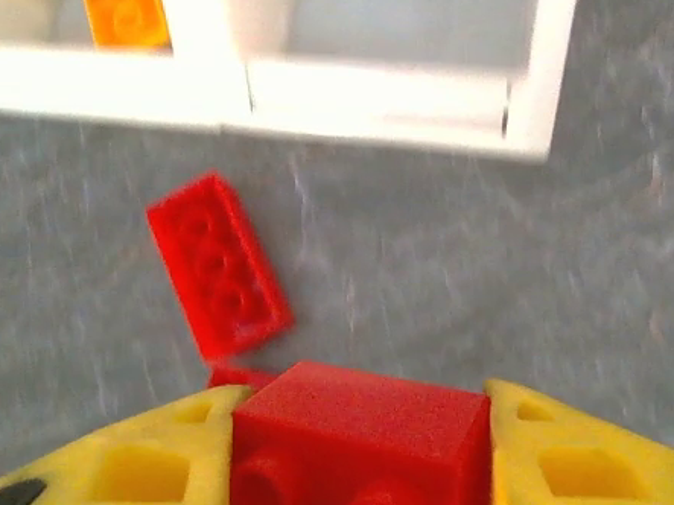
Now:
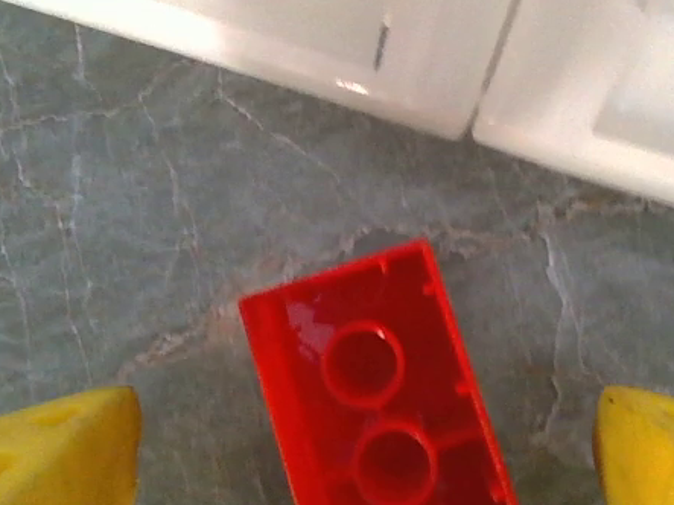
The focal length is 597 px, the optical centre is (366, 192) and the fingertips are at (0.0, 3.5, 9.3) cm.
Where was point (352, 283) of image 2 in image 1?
[191, 198]
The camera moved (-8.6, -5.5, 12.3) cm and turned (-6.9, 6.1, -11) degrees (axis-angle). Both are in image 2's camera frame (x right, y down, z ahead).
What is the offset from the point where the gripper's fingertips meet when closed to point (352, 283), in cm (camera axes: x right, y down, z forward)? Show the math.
In image 1: (191, 198)
Lens distortion: small
With the camera's turn undone = (191, 198) rotated by (6.9, -6.1, 11) degrees = (127, 84)
Parallax in x = 127 - 352 = -225 px
Pixels from centre = 127 - 366 = -239 px
Depth = (focal length · move right - pixels from centre · move ahead) / parallax = (597 · (-8.6) - (-239) · 12.3) / (-225) = (-5134.2 - (-2939.7)) / (-225) = -2194.5 / (-225) = 9.8 cm
Right of the camera = (x - centre x) · depth / focal length = (352 - 366) · 9.8 / 597 = -0.2 cm
Down from the camera = (y - centre y) · depth / focal length = (283 - 192) · 9.8 / 597 = 1.5 cm
From the fingertips = (right, down, depth) - fingertips = (-0.2, 1.5, 9.8) - (0.0, 3.5, 9.3) = (-0.2, -2.0, 0.5) cm
Between the fingers? maybe
